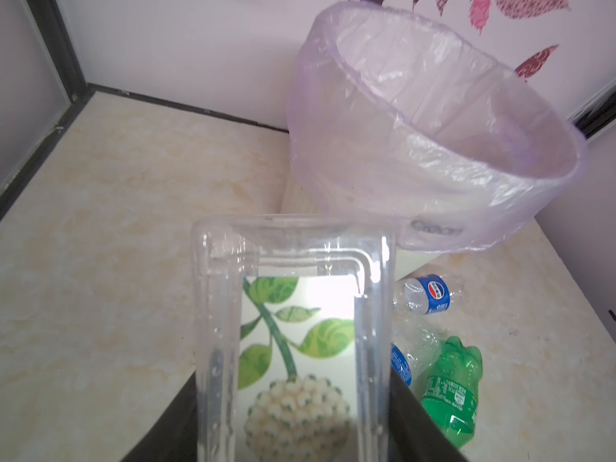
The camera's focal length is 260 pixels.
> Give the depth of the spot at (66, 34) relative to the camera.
43.3 centimeters
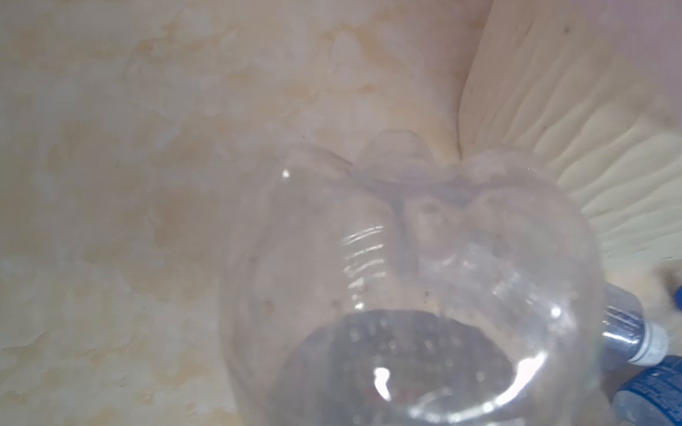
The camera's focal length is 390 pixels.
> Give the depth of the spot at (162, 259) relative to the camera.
29.7 centimeters
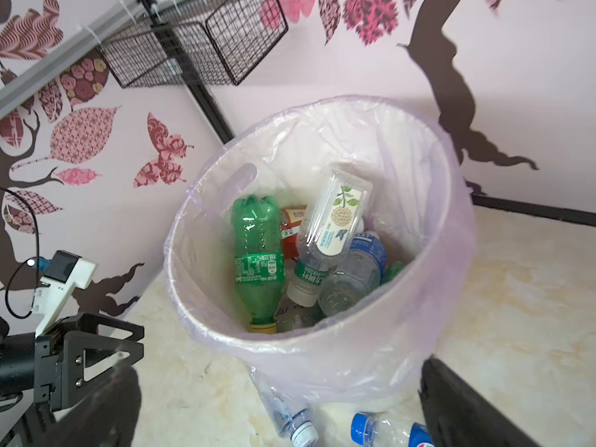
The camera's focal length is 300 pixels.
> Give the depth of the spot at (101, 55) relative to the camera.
55.3 centimeters
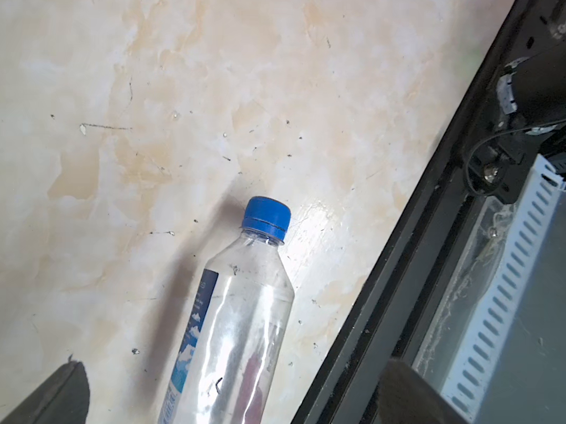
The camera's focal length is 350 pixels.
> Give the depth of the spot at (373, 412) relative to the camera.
28.9 centimeters
